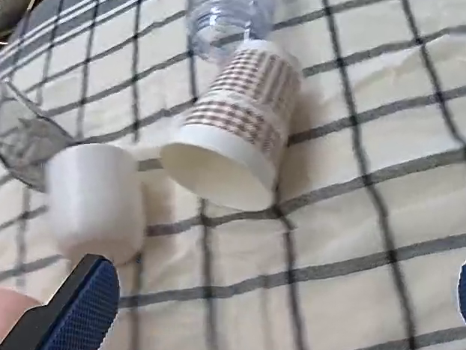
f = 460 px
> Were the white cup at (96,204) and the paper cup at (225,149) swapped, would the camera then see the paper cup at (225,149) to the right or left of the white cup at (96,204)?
left
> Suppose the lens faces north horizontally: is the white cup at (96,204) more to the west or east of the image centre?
west
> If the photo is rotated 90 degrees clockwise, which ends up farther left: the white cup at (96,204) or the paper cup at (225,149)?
the white cup
